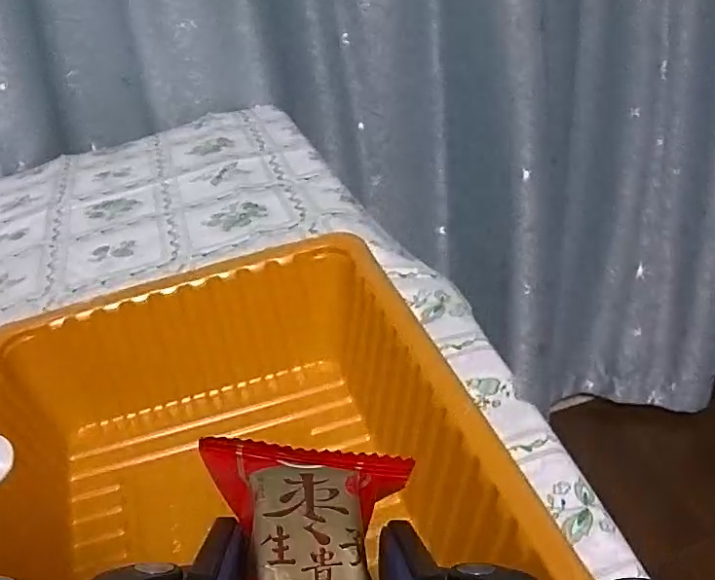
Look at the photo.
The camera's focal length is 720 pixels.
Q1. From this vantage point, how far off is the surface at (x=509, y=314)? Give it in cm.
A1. 107.9 centimeters.

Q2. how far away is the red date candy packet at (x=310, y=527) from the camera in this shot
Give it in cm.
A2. 12.9 centimeters.

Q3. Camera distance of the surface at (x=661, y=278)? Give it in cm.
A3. 122.3 centimeters.

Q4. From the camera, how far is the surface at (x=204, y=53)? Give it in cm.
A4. 78.3 centimeters.

